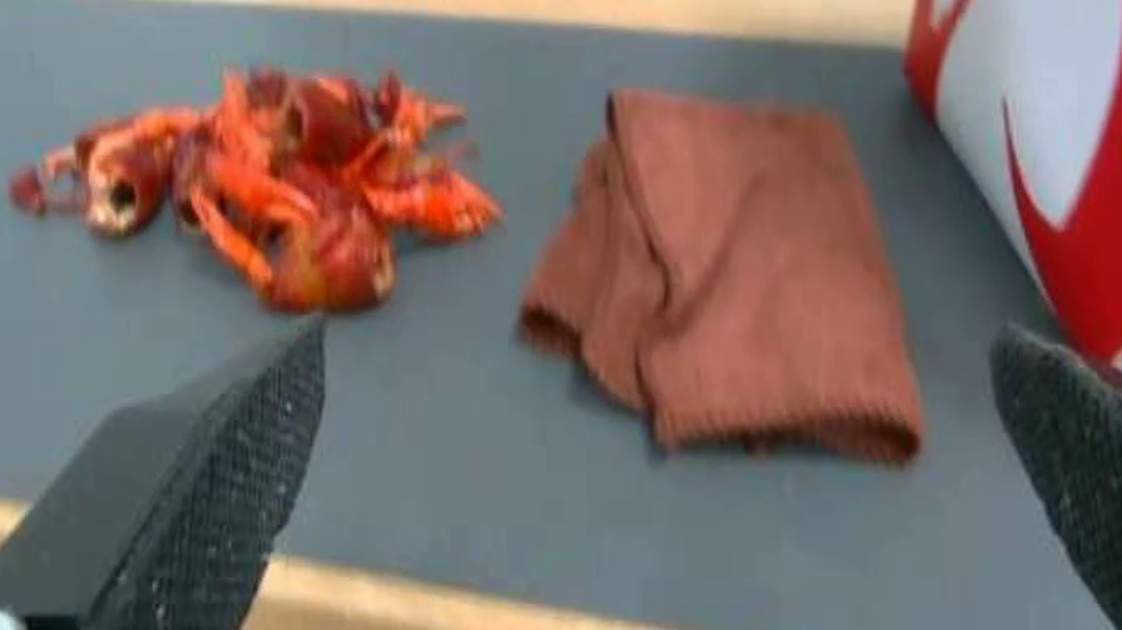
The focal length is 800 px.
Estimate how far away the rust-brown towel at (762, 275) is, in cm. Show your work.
Real size ≈ 13.5 cm
Endpoints: (542, 261), (895, 285)
Apparent size = sqrt((895 - 542)^2 + (285 - 261)^2) = 354 px
Distance = focal length * real size / apparent size = 800 * 13.5 / 354 = 30.5 cm
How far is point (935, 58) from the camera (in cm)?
41.5
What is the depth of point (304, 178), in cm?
33.3
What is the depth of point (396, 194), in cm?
33.5
